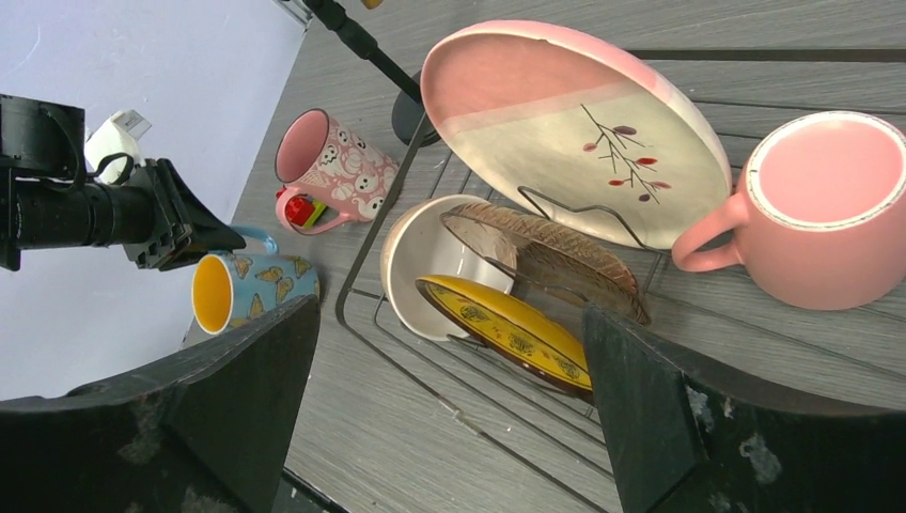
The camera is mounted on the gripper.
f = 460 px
Would the horizontal pixel coordinate of the centre be larger than that of the pink mug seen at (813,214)?
=> No
Reading the camera's view from left to right, is the gripper reached after the pink mug?
=> No
